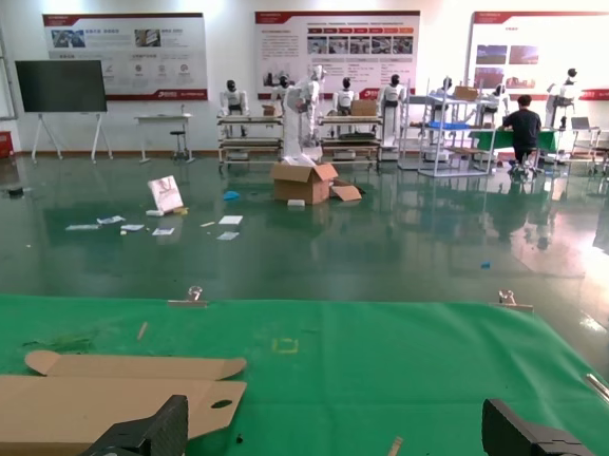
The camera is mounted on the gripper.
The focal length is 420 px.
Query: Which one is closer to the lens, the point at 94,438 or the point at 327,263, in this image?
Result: point at 94,438
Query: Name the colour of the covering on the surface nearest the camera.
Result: Green
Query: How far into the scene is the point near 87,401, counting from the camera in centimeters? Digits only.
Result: 48
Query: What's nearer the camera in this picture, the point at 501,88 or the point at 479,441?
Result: point at 479,441
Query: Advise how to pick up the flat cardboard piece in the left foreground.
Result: Pinch it gently by an edge
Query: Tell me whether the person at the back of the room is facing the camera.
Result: No, the person has their back to the camera.
